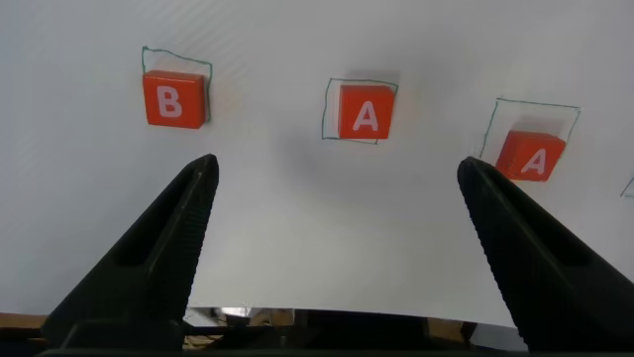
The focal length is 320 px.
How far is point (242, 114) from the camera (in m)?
0.20
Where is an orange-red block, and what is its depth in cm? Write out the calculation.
Location: (531, 149)
Edge pixels: (520, 179), (539, 132)
Size in the image = sqrt((539 - 520)**2 + (179 - 132)**2) = 51 px
Real size ~ 3.2 cm
Depth = focal length * real size / size in the image = 320 * 3.2 / 51 = 20.1 cm
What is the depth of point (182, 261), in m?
0.09
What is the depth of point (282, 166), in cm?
21.8
